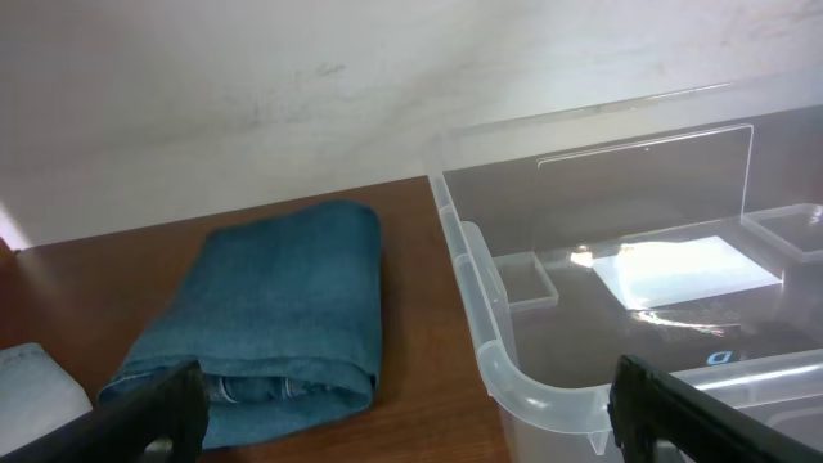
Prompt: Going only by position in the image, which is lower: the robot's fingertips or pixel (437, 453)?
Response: Pixel (437, 453)

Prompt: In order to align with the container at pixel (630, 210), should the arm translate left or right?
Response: Right

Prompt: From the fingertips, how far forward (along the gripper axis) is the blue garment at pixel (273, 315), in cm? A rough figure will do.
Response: 19 centimetres

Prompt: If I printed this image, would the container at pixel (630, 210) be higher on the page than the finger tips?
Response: Yes

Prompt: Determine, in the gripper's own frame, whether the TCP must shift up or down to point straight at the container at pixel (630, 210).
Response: Down

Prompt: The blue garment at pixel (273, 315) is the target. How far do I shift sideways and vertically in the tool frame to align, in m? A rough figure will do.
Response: Left: 0.11 metres, down: 0.12 metres

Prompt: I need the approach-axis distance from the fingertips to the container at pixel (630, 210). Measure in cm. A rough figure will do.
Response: 29 centimetres

